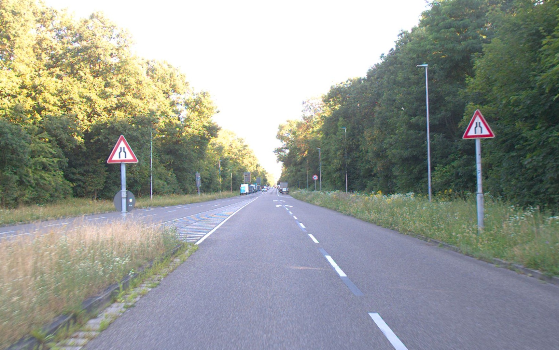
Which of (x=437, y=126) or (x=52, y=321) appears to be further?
(x=437, y=126)

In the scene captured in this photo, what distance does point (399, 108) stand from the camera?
42.4 meters

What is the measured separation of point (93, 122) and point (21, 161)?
50.5 ft

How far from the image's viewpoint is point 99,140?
5795 cm

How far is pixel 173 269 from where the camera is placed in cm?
1036

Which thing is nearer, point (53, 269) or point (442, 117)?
point (53, 269)

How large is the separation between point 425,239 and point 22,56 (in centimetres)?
4120

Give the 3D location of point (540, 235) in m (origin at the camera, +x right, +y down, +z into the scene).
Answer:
(5.82, 1.28, 12.27)

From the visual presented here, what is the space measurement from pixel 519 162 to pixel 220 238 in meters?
13.2

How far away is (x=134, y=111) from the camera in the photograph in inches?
2178

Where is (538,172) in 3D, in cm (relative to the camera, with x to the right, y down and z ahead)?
(991, -10, 2106)

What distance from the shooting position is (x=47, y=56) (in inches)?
2200

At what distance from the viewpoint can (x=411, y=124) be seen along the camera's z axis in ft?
127

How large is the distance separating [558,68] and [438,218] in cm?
589

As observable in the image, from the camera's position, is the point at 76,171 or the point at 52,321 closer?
the point at 52,321

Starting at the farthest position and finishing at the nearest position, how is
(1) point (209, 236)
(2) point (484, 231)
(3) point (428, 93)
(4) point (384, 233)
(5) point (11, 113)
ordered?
(5) point (11, 113), (3) point (428, 93), (4) point (384, 233), (1) point (209, 236), (2) point (484, 231)

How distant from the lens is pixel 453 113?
1411 inches

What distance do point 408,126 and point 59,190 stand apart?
3235cm

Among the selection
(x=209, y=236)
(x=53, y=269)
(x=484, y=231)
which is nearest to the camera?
(x=53, y=269)

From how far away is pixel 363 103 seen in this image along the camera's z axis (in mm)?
64452

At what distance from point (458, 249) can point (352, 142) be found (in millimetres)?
54741

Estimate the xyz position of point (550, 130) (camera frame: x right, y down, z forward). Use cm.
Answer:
(943, -148, 1919)

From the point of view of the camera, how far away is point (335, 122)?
244 feet
